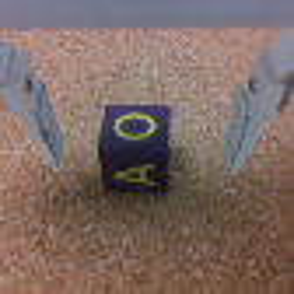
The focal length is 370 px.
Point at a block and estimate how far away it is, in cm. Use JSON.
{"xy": [134, 152], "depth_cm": 17.9}
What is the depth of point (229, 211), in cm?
19.4
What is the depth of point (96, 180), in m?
0.21
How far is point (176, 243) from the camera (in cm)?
18.2
